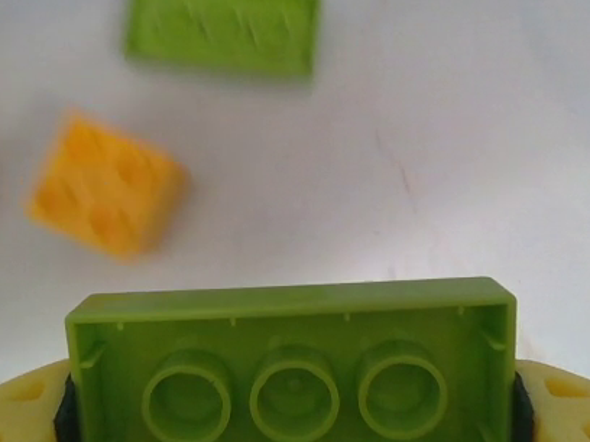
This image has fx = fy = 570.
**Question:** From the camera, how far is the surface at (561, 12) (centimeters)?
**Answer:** Close to 20.4 cm.

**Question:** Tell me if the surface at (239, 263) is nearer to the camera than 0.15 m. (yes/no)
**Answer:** No.

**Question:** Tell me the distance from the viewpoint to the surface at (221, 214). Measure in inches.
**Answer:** Roughly 7.7 in from the viewpoint.

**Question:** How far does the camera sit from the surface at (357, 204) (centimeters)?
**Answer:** Looks like 19.7 cm.

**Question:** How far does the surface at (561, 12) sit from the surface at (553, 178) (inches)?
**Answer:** That's roughly 2.4 in.

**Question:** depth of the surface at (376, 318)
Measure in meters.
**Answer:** Close to 0.084 m.

